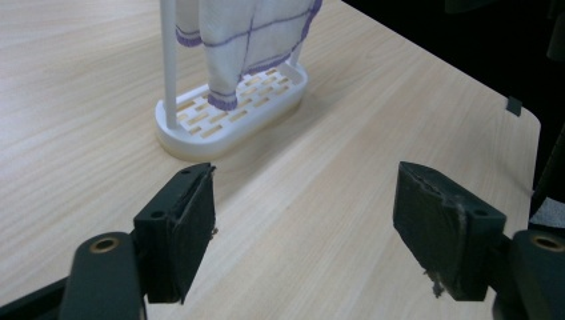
Query: Tell me if point x=487, y=151 is farther away than point x=227, y=55. (Y/N)
Result: Y
Query: Work out whether point x=412, y=216 or point x=508, y=275 is the more distant one.
Result: Looks like point x=412, y=216.
Query: Can you estimate how far point x=487, y=151 is from point x=412, y=216?
Result: Looks like 0.33 metres.
Query: does point x=493, y=128 exceed 0.9 metres in distance from the camera
(Y/N)
Result: N
Query: What's the z-distance of point x=80, y=242 from the camera?
Result: That's 0.18 metres.
